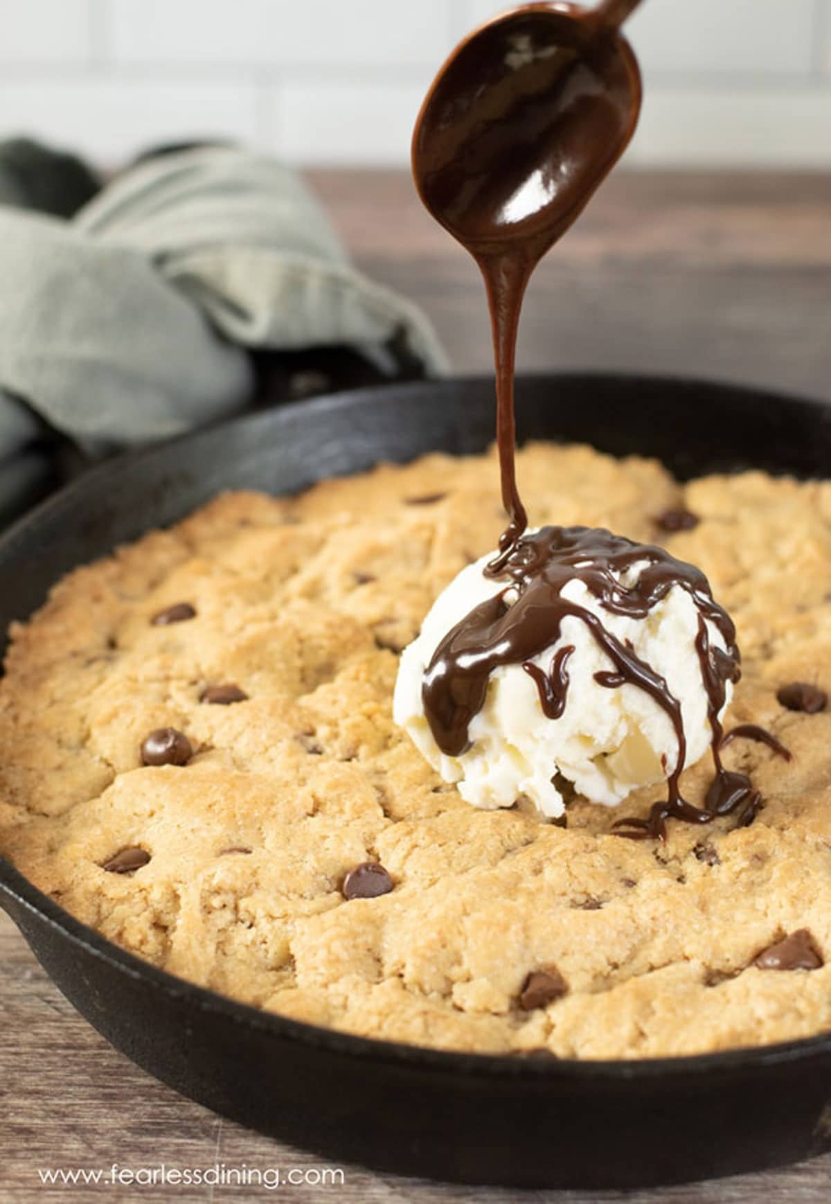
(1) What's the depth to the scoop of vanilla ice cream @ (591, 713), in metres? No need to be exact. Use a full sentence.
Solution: The distance from the camera to the scoop of vanilla ice cream @ (591, 713) is 0.41m.
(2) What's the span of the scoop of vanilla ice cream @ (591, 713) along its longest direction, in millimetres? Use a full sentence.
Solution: The true length of the scoop of vanilla ice cream @ (591, 713), not its pixel size, is 64mm.
